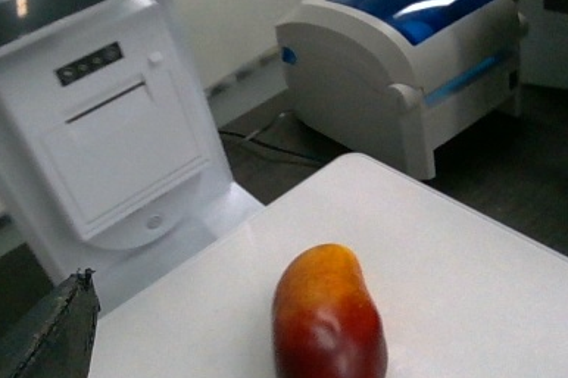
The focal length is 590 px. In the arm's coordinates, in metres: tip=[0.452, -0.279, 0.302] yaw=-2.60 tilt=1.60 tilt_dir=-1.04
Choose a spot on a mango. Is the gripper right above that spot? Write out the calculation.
Mango: at (330, 337)
Going straight down, the gripper lands: below the image
Error right in the image: about -0.020 m
Error up in the image: about 0.146 m
Image right, in the arm's axes = (cos(yaw), sin(yaw)) = (cos(-2.60), sin(-2.60)) = (-0.857, -0.516)
Image up, in the arm's axes = (-sin(yaw), cos(yaw)) = (0.516, -0.857)
Move = error right * image right + error up * image up = -0.020 * (-0.857, -0.516) + 0.146 * (0.516, -0.857) = (0.092, -0.115) m
Target = tip + move = (0.452, -0.279) + (0.092, -0.115) = (0.544, -0.394) m
Length of the move = sqrt(0.092^2 + (-0.115)^2) = 0.147 m
Lined up (within 0.02 m)? 0.147 >= 0.02, so no
